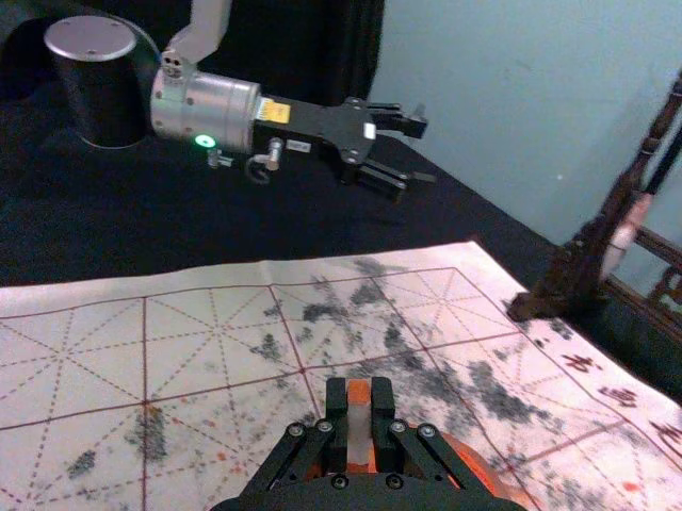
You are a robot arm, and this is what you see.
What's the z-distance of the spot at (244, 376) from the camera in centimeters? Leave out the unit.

27.7

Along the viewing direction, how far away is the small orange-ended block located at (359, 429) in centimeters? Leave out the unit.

14.6

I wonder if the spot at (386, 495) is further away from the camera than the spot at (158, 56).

No.

